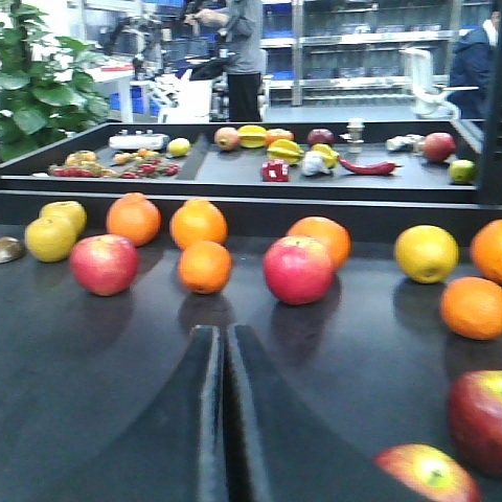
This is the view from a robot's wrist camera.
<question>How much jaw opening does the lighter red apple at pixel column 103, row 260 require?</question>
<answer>0.10 m.</answer>
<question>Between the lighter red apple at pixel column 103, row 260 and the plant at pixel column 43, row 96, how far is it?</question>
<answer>1.90 m.</answer>
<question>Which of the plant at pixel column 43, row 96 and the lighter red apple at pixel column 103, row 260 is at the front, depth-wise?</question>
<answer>The lighter red apple.</answer>
